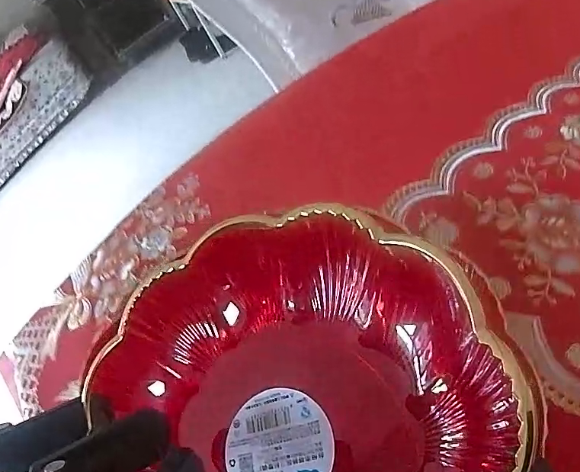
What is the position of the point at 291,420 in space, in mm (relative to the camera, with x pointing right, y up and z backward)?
(0, -62, -150)

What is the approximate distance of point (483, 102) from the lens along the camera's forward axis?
0.280m

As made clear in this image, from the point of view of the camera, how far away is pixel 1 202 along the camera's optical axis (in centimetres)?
265.0

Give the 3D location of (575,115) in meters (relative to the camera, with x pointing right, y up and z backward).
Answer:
(0.168, 0.082, -0.244)

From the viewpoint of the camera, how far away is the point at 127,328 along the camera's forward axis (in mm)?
169

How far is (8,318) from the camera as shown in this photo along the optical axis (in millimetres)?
1813

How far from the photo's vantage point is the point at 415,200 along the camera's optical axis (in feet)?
0.821

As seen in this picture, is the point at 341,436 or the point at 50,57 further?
the point at 50,57

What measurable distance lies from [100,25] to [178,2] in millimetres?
725

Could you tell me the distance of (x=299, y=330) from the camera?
0.163 meters

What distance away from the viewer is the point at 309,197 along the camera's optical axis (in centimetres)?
28.5

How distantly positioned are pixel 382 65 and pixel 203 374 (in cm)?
27.7

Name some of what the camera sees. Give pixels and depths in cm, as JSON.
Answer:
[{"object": "round white label", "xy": [328, 444], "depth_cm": 14.1}]

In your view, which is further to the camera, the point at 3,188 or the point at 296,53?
the point at 3,188

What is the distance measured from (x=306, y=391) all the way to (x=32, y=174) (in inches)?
118.26

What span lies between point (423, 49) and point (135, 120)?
226.5cm

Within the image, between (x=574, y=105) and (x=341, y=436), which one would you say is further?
(x=574, y=105)

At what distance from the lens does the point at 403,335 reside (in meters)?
0.138
